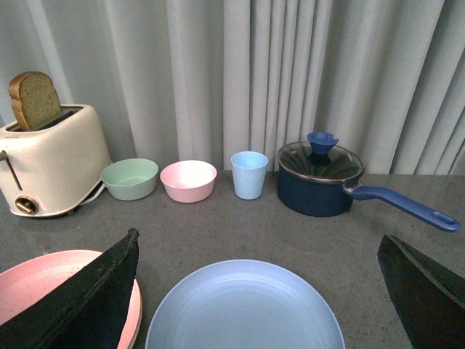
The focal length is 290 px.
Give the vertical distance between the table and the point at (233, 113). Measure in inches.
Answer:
5.7 in
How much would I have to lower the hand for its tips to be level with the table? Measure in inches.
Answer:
11.0 in
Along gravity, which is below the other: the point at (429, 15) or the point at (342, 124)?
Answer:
The point at (342, 124)
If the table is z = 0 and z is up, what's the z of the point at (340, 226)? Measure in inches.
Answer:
0.0 in
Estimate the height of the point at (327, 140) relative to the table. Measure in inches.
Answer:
5.1 in
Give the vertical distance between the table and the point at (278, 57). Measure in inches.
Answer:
10.4 in
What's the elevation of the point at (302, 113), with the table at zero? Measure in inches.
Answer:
5.7 in
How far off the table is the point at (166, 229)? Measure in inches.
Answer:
0.0 in
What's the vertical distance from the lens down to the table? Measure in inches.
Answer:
13.8 in
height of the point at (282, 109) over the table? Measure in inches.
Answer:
6.1 in
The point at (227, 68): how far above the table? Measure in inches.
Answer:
9.4 in
